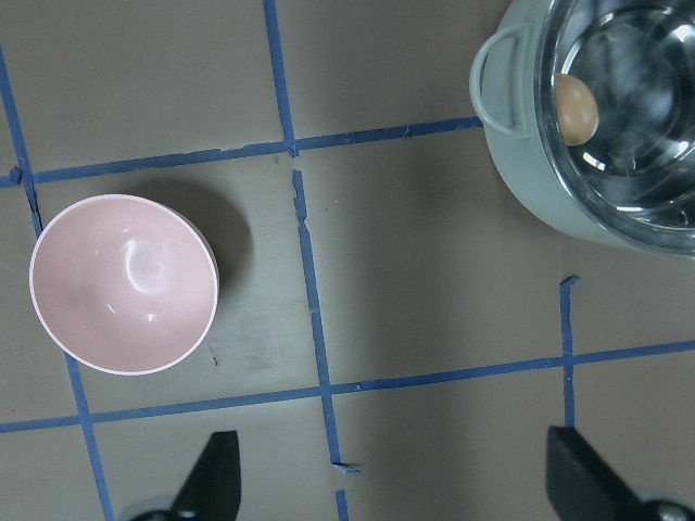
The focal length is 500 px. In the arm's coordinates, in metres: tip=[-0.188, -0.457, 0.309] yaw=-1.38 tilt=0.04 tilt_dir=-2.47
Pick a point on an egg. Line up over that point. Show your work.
Egg: at (576, 102)
Where the gripper would land: (359, 272)
Offset right in the picture ≈ 0.159 m
Offset up in the picture ≈ 0.138 m
Picture right, in the arm's axes = (cos(yaw), sin(yaw)) = (cos(-1.38), sin(-1.38)) = (0.190, -0.982)
Picture up, in the arm's axes = (-sin(yaw), cos(yaw)) = (0.982, 0.190)
Move = offset right × picture right + offset up × picture up = 0.159 × (0.190, -0.982) + 0.138 × (0.982, 0.190) = (0.166, -0.130) m
New position = tip + move = (-0.188, -0.457) + (0.166, -0.130) = (-0.022, -0.587) m
Length of the move = √(0.166² + (-0.130)²) = 0.211 m
Lined up already (within 0.02 m)? 0.211 ≥ 0.02, so no
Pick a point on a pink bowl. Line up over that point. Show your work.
Pink bowl: at (124, 282)
Where the gripper would land: (359, 272)
Offset right in the picture ≈ -0.214 m
Offset up in the picture ≈ -0.002 m
Picture right, in the arm's axes = (cos(yaw), sin(yaw)) = (cos(-1.38), sin(-1.38)) = (0.190, -0.982)
Picture up, in the arm's axes = (-sin(yaw), cos(yaw)) = (0.982, 0.190)
Move = offset right × picture right + offset up × picture up = -0.214 × (0.190, -0.982) + (-0.002) × (0.982, 0.190) = (-0.043, 0.210) m
New position = tip + move = (-0.188, -0.457) + (-0.043, 0.210) = (-0.231, -0.247) m
Length of the move = √((-0.043)² + 0.210²) = 0.214 m
Lined up already (within 0.02 m)? 0.214 ≥ 0.02, so no
